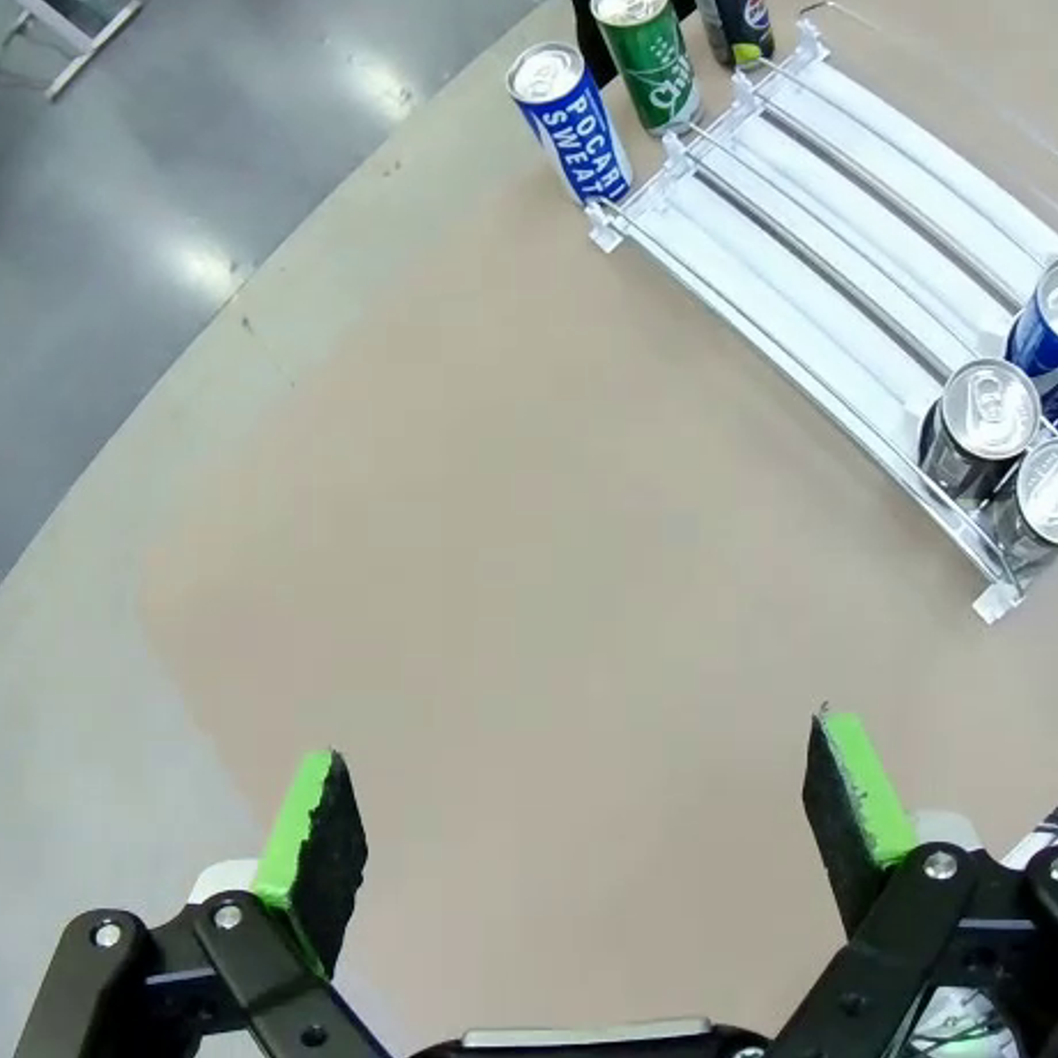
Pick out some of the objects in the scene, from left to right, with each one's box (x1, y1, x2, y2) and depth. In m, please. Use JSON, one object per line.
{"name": "blue soda can", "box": [506, 41, 632, 205], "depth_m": 0.474}
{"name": "black soda can", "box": [920, 359, 1042, 504], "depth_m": 0.355}

